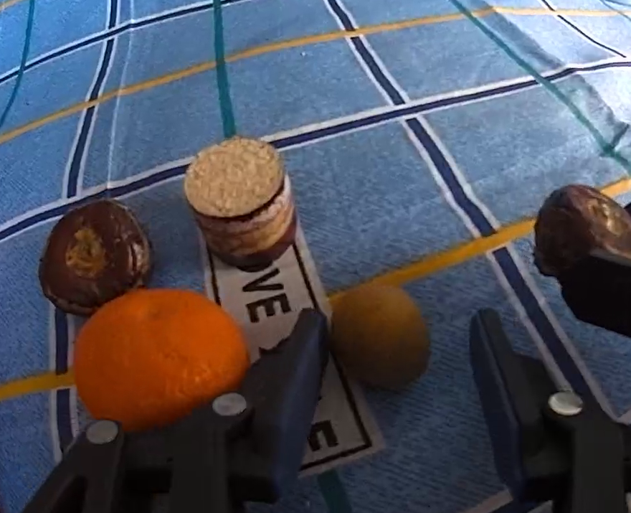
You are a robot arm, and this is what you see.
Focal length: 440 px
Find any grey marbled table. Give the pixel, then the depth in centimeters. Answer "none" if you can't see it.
none

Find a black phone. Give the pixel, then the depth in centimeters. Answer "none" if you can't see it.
none

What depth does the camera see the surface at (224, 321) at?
roughly 10.7 centimeters

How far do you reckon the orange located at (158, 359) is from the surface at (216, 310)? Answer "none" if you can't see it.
roughly 2.2 centimeters

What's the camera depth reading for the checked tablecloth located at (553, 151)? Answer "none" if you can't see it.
roughly 16.0 centimeters

